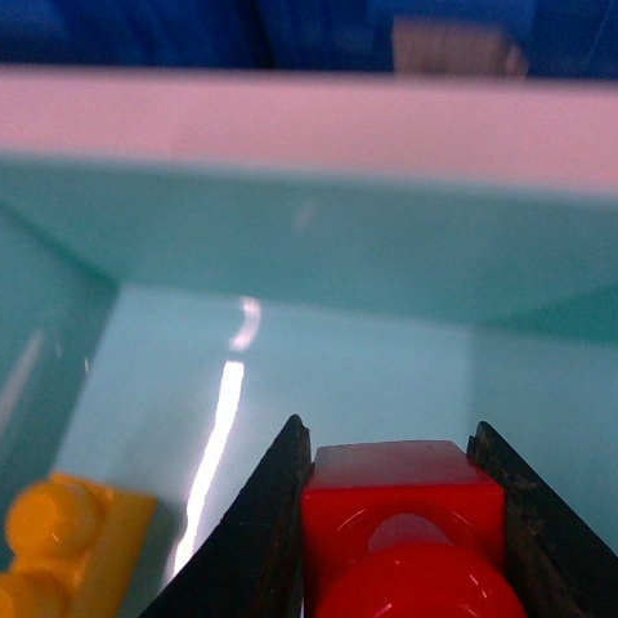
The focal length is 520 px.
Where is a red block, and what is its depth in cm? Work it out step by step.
Pixel: (402, 510)
Opposite edges: (303, 529), (504, 529)
Apparent span = 504 - 303 = 201 px
Actual span ≈ 2.9 cm
Distance from the camera = focal length × actual span / apparent span = 520 × 2.9 / 201 = 7.5 cm
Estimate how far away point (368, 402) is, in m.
0.249
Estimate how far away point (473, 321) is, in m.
0.242
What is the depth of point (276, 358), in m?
0.265
